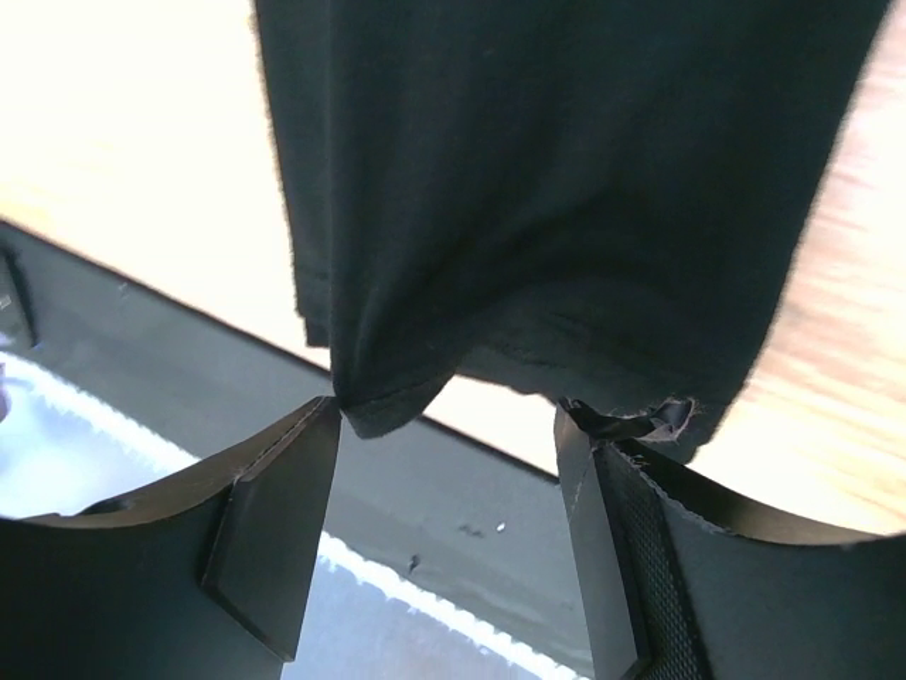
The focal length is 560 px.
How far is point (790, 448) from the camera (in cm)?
16.4
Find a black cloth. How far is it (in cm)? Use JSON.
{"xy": [548, 197], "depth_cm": 15.4}
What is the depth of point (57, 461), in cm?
44.1
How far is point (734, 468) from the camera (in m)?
0.17
